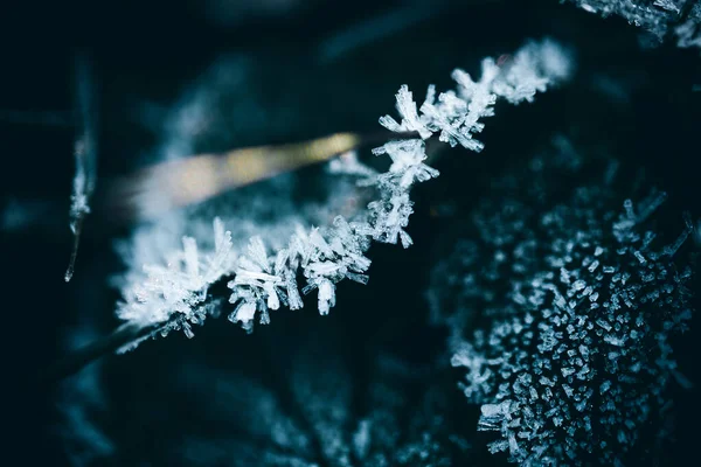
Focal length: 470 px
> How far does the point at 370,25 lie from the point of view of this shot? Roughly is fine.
2 in
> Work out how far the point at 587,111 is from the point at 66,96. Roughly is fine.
2 in
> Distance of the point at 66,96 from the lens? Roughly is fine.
2 in
